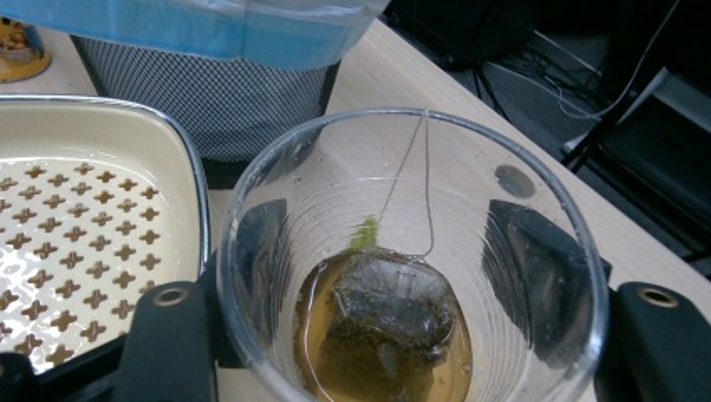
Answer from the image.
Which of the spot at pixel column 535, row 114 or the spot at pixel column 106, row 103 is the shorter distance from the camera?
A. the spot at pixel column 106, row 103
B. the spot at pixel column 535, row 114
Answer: A
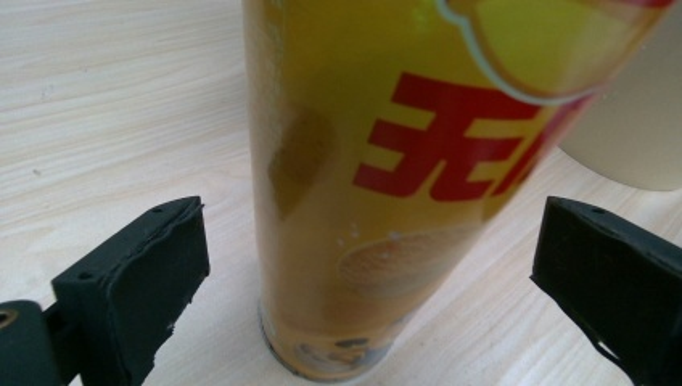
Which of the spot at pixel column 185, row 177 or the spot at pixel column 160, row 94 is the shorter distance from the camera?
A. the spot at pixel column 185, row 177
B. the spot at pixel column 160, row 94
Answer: A
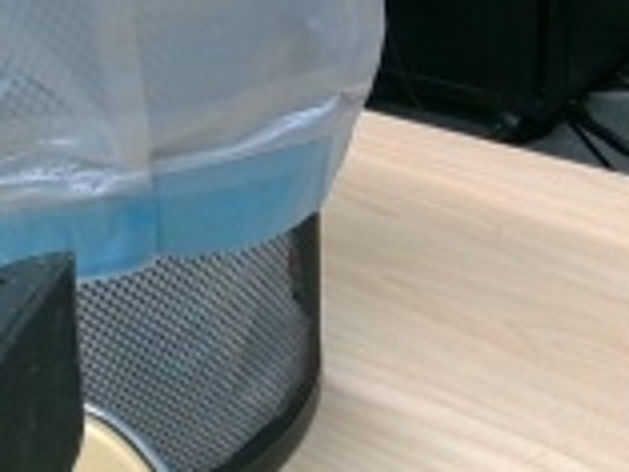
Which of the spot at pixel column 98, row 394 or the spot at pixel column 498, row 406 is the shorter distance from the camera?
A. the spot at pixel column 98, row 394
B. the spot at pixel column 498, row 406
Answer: A
